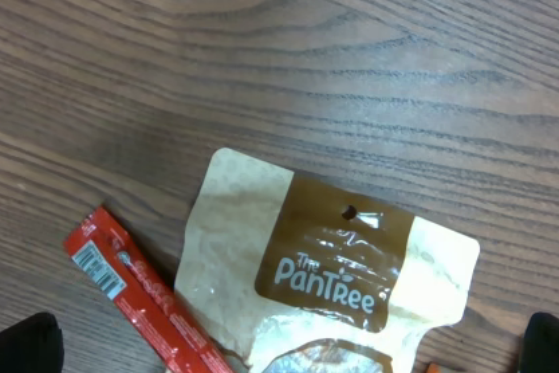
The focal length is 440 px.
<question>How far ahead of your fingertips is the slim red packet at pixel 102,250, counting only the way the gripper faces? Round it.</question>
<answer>12 cm</answer>
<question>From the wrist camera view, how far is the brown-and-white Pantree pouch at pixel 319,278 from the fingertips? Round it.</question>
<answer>13 cm</answer>
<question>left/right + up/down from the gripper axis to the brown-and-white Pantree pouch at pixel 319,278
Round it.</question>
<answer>right: 2 cm, down: 7 cm</answer>
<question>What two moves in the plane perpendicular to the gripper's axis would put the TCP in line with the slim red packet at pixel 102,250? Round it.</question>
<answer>left: 10 cm, down: 6 cm</answer>
